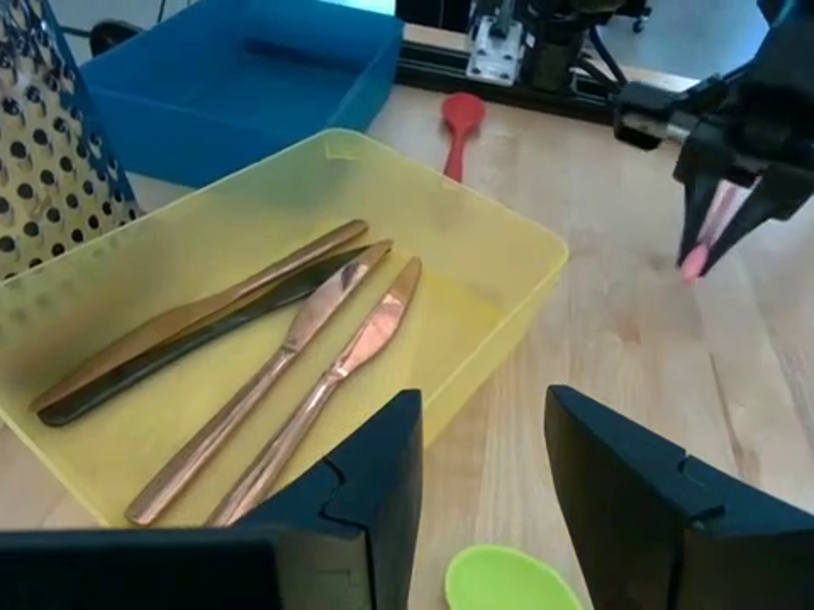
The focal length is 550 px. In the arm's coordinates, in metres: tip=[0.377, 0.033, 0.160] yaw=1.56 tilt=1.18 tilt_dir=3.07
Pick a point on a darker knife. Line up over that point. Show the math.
Darker knife: pixel (187, 339)
Spot straight below the gripper: below the image
Gap right in the image ≈ -0.130 m
Gap up in the image ≈ 0.152 m
Image right, in the arm's axes = (cos(yaw), sin(yaw)) = (cos(1.56), sin(1.56)) = (0.011, 1.000)
Image up, in the arm's axes = (-sin(yaw), cos(yaw)) = (-1.000, 0.011)
Move = gap right · image right + gap up · image up = -0.130 · (0.011, 1.000) + 0.152 · (-1.000, 0.011) = (-0.153, -0.128) m
Goal = tip + move = (0.377, 0.033) + (-0.153, -0.128) = (0.224, -0.095) m
Length of the move = √((-0.153)² + (-0.128)²) = 0.199 m
Already lined up (within 0.02 m)? 0.199 ≥ 0.02, so no
